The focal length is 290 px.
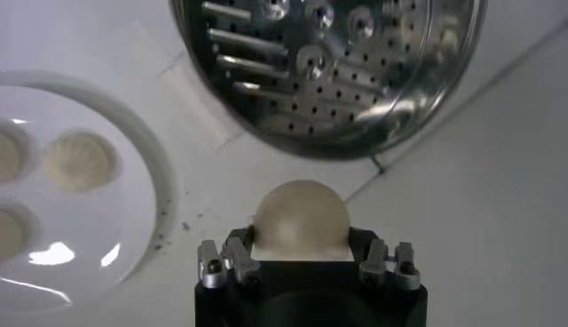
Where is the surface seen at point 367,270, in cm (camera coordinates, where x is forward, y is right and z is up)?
(15.3, 4.2, -5.6)

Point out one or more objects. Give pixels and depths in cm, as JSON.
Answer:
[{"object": "perforated steamer", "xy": [328, 66], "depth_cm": 33.3}]

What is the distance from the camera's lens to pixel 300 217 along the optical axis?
0.22m

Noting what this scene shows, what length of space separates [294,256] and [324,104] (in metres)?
0.19

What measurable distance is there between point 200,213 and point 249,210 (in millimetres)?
82

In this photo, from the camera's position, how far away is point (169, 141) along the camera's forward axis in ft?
1.44

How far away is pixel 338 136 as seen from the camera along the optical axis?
1.126 feet

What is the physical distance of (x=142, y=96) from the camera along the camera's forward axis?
41.4cm

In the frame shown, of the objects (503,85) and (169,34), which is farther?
(503,85)

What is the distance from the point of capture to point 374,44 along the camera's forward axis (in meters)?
0.34

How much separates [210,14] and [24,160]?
0.33m

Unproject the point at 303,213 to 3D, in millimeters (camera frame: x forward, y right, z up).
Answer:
(222, 13, -37)

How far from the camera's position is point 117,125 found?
41.4 cm

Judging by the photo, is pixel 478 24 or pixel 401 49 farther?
pixel 401 49

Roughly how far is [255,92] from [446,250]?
56.7 cm

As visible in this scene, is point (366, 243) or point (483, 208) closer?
point (366, 243)

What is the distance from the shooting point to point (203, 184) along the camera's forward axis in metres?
0.47

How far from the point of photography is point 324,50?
0.33 metres
